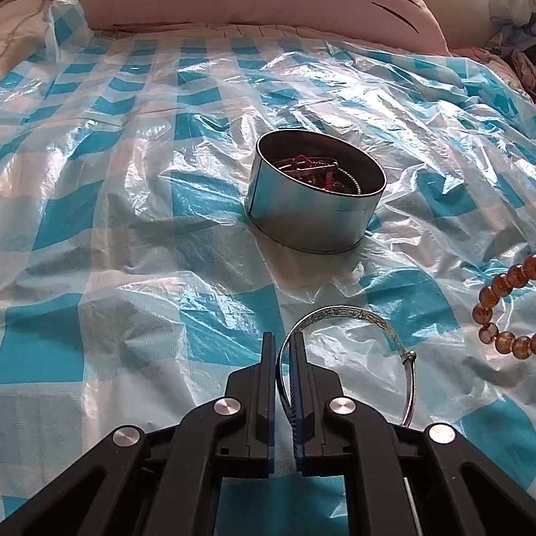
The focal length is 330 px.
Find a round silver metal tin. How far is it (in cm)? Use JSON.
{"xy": [314, 202], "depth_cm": 19.7}
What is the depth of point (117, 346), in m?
0.133
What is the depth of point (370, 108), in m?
0.400
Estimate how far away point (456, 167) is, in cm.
30.0
